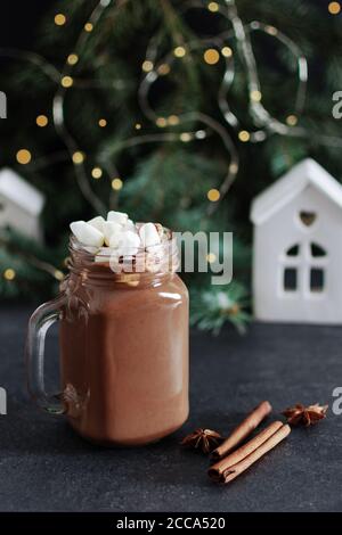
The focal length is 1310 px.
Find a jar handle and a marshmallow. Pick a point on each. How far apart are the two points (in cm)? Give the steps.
Jar handle: at (39, 355), depth ≈ 82.1 cm
Marshmallow: at (87, 233), depth ≈ 78.8 cm
Difference across the image ≈ 8.2 cm
Depth difference = 82.1 − 78.8 = 3.3 cm
Straight-line distance = √(difference across the image² + depth difference²) = √(8.2² + 3.3²) = 8.8 cm
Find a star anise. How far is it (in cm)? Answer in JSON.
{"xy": [304, 414], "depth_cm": 85.3}
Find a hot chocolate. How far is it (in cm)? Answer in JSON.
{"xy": [123, 347], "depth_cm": 79.0}
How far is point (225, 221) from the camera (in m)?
1.121
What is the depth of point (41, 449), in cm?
82.3
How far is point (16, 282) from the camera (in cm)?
108.7
